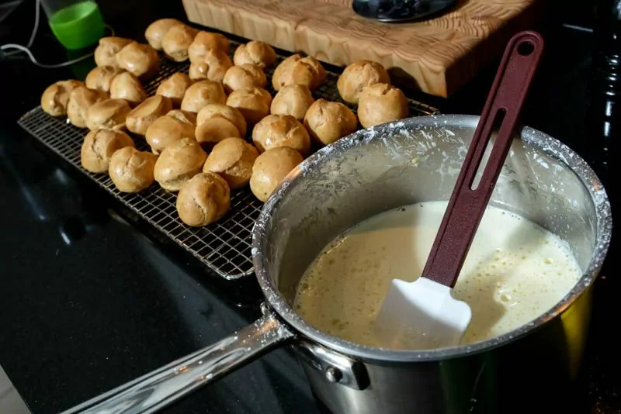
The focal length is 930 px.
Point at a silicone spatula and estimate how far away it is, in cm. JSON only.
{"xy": [461, 217], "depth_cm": 57.1}
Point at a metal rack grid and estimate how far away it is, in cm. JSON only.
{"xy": [161, 202], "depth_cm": 79.4}
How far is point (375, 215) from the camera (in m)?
0.69
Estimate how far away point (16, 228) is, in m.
0.84
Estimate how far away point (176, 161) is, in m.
0.78
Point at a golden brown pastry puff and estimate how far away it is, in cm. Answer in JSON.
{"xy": [281, 134], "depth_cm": 77.9}
